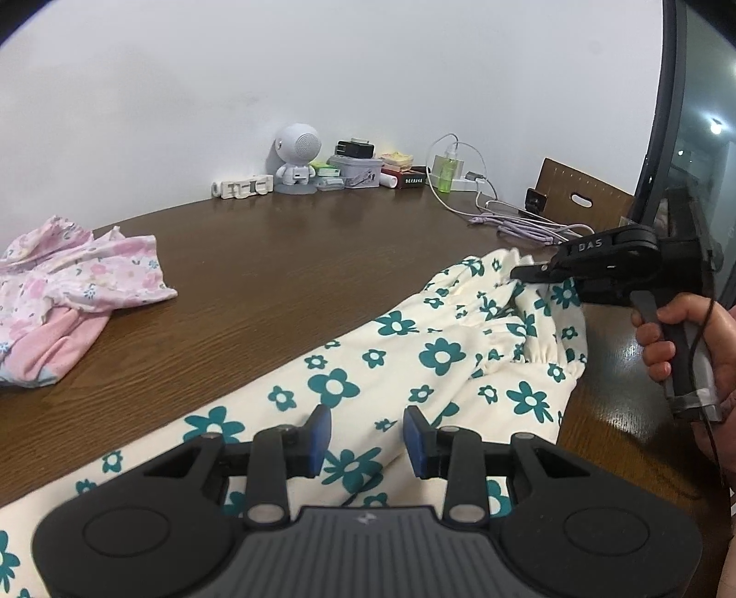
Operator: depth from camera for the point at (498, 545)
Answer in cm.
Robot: 4.8 cm
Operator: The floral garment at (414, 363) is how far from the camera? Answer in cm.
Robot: 20.0 cm
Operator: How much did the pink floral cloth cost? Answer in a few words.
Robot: Can't tell from the photo
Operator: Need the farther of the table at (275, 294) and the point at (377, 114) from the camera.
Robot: The point at (377, 114)
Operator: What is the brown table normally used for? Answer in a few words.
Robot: Putting things on or working at
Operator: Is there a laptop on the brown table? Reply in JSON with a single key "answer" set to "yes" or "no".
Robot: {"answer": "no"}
